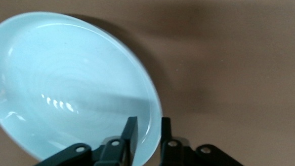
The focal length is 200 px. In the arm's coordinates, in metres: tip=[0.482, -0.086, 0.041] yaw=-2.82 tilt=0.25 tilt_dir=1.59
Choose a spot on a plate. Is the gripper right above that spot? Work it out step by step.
Plate: pixel (65, 83)
Where the gripper would land: (152, 116)
Offset right in the picture ~ -0.085 m
Offset up in the picture ~ 0.025 m
Picture right, in the arm's axes = (cos(yaw), sin(yaw)) = (cos(-2.82), sin(-2.82)) = (-0.949, -0.316)
Picture up, in the arm's axes = (-sin(yaw), cos(yaw)) = (0.316, -0.949)
Move = offset right * picture right + offset up * picture up = -0.085 * (-0.949, -0.316) + 0.025 * (0.316, -0.949) = (0.089, 0.003) m
Target = tip + move = (0.482, -0.086) + (0.089, 0.003) = (0.571, -0.083) m
Length of the move = sqrt(0.089**2 + 0.003**2) = 0.089 m
Lined up (within 0.02 m)? 0.089 >= 0.02, so no
